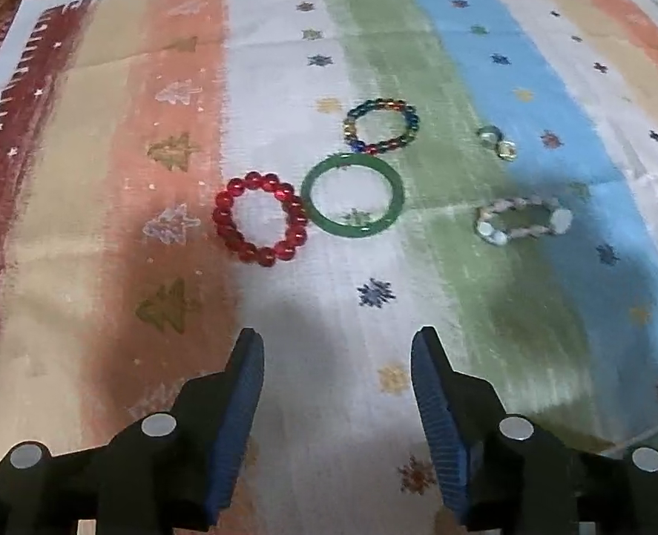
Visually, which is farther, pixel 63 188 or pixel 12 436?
pixel 63 188

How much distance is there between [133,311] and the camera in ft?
0.901

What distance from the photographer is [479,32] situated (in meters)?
0.443

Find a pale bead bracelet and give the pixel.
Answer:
(523, 220)

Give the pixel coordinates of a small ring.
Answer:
[499, 142]

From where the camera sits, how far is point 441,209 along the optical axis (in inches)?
12.74

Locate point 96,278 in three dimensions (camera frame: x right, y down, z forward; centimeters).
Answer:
(-16.0, 1.0, 28.5)

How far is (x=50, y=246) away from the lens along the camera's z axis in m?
0.295

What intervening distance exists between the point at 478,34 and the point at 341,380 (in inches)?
15.88

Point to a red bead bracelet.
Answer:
[260,218]

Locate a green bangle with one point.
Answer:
[354,194]

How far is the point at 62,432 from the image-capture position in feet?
0.749

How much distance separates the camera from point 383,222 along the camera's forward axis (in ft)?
1.036

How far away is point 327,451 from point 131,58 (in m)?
0.408

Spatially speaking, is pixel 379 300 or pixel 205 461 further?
pixel 379 300

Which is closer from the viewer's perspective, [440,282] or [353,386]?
[353,386]

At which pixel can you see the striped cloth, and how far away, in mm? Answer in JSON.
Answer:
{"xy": [588, 187], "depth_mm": 338}

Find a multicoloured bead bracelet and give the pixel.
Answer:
[380,125]

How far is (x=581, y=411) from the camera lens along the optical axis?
0.249 m

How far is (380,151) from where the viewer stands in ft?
1.148

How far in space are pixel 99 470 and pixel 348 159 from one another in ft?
1.005

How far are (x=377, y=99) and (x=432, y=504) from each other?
1.040ft

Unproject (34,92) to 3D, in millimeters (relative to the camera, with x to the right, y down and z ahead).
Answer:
(-314, -178, 382)
